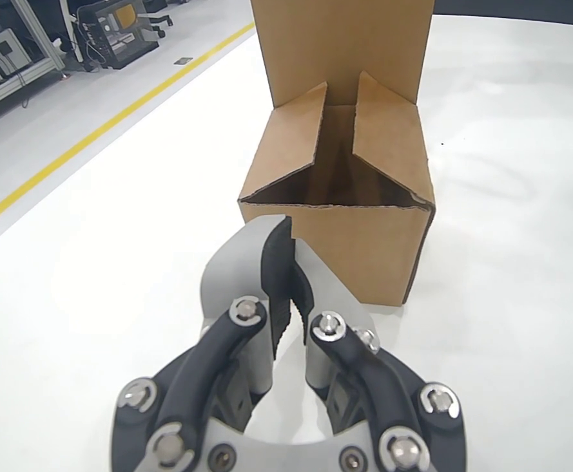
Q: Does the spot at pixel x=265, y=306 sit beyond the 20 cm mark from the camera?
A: no
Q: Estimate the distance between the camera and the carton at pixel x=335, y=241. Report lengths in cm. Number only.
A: 14.8
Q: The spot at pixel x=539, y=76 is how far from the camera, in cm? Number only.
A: 32.0
